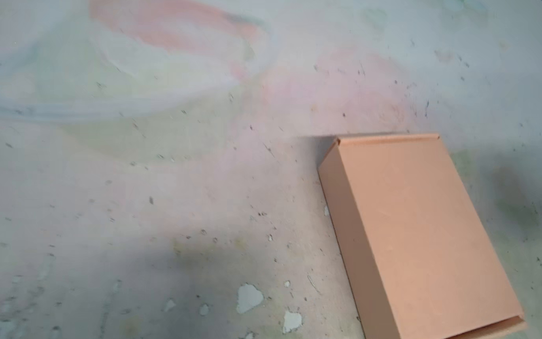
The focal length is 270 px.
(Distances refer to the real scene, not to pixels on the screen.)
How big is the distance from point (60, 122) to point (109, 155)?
47 mm

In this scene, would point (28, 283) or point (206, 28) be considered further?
point (206, 28)

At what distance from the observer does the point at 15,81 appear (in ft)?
0.760

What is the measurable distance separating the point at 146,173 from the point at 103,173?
0.101 feet

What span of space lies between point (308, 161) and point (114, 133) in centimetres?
16.9

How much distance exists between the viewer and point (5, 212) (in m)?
0.179

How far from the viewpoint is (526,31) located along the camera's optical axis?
1.586ft

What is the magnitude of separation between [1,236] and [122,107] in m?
0.125

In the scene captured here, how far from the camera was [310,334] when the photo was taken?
0.179 metres

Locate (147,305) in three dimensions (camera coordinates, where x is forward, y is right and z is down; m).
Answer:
(0.167, -0.084, 0.086)

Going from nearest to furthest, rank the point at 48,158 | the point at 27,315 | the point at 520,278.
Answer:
the point at 27,315, the point at 48,158, the point at 520,278

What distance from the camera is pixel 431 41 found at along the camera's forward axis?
40.3 centimetres

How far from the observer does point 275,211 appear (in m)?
0.222

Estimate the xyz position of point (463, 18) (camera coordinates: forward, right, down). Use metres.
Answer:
(0.455, 0.295, -0.209)

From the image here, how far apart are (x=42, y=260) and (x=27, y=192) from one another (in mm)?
50

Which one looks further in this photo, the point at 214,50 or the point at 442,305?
the point at 214,50

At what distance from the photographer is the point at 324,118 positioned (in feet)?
0.943

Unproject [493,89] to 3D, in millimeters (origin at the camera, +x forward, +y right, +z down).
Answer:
(383, 298, -96)

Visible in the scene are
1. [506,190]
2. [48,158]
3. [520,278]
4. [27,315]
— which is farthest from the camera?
[506,190]

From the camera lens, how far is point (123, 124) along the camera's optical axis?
0.232m

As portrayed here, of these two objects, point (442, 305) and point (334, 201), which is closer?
point (442, 305)

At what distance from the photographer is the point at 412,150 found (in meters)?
0.231

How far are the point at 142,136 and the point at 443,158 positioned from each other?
257 mm
